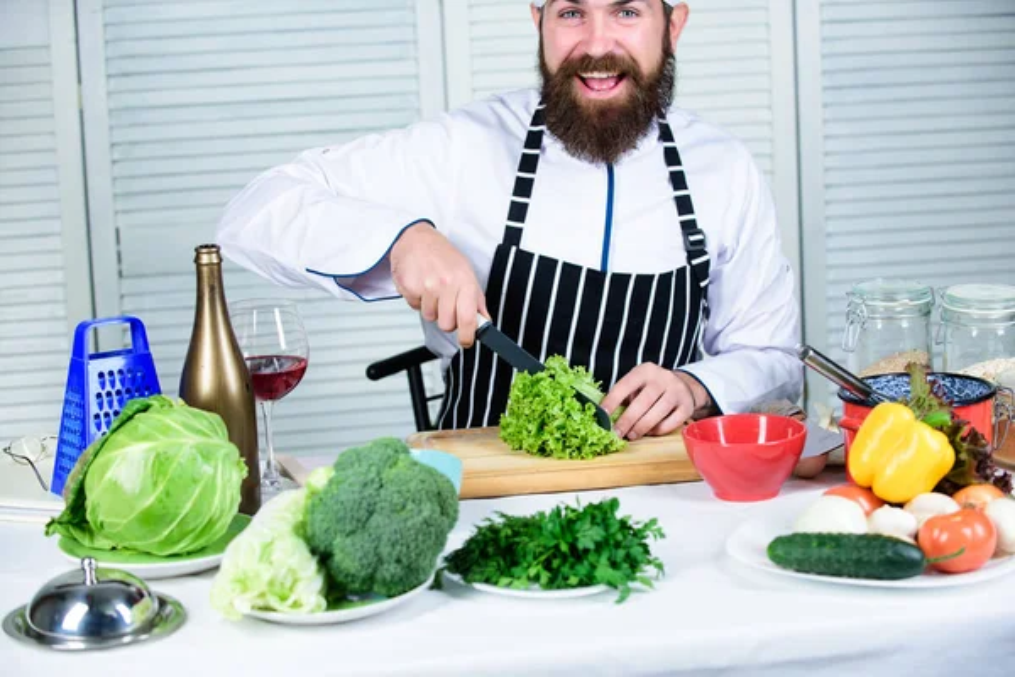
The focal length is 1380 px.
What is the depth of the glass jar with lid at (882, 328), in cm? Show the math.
Edge pixels: (887, 279), (887, 372)
True size ≈ 14.5 cm
Apparent size = 372 - 279 = 93 px
Depth = focal length * true size / apparent size = 1380 * 14.5 / 93 = 215.2 cm
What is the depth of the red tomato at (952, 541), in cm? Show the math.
Edge pixels: (916, 540), (997, 540)
True size ≈ 9.0 cm
Apparent size = 997 - 916 = 81 px
Depth = focal length * true size / apparent size = 1380 * 9.0 / 81 = 153.3 cm
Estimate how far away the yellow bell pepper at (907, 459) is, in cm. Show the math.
Edge pixels: (859, 427), (937, 485)
True size ≈ 11.9 cm
Apparent size = sqrt((937 - 859)^2 + (485 - 427)^2) = 97 px
Depth = focal length * true size / apparent size = 1380 * 11.9 / 97 = 169.3 cm
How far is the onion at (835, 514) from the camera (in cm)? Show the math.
Edge pixels: (793, 524), (868, 525)
True size ≈ 8.6 cm
Apparent size = sqrt((868 - 793)^2 + (525 - 524)^2) = 75 px
Depth = focal length * true size / apparent size = 1380 * 8.6 / 75 = 158.2 cm
